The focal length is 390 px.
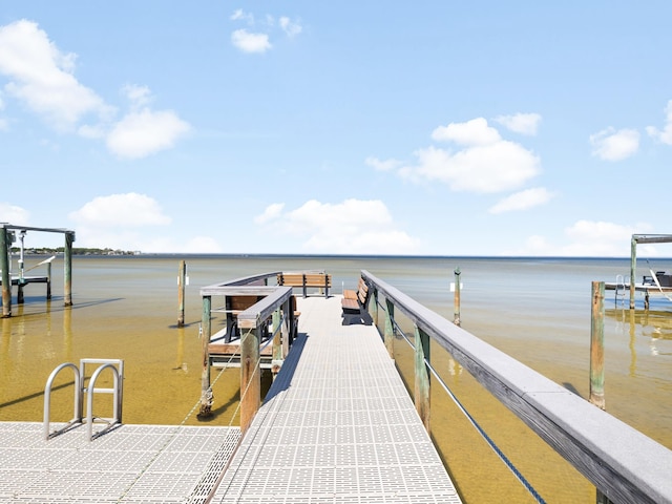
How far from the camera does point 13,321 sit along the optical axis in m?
14.3

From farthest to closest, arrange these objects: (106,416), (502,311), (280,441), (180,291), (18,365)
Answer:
(502,311) → (180,291) → (18,365) → (106,416) → (280,441)

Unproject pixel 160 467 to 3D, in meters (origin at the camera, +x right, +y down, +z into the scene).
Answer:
(-1.58, 1.94, 3.52)

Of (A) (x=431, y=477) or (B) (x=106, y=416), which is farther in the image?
(B) (x=106, y=416)

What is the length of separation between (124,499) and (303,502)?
1.43 meters

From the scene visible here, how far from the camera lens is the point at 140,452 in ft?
12.5

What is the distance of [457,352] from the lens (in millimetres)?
2609

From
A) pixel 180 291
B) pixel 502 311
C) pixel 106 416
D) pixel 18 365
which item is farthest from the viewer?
pixel 502 311

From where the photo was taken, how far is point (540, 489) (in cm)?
459

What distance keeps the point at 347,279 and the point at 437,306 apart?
17.5 m

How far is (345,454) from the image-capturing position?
135 inches

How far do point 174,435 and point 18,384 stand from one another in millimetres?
5658

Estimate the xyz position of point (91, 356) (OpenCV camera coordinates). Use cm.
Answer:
(-617, 264, 988)

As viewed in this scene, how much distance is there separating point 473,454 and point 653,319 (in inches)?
694

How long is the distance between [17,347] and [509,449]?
12248mm

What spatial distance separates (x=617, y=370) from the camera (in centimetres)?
954

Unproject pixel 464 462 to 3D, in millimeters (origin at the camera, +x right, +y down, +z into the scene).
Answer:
(1686, 2759, 5121)

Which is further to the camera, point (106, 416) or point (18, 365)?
point (18, 365)

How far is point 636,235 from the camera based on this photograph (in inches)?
853

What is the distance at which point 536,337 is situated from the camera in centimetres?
1271

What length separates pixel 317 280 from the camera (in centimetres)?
1526

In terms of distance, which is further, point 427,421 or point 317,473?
point 427,421

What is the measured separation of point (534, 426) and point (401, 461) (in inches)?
77.2
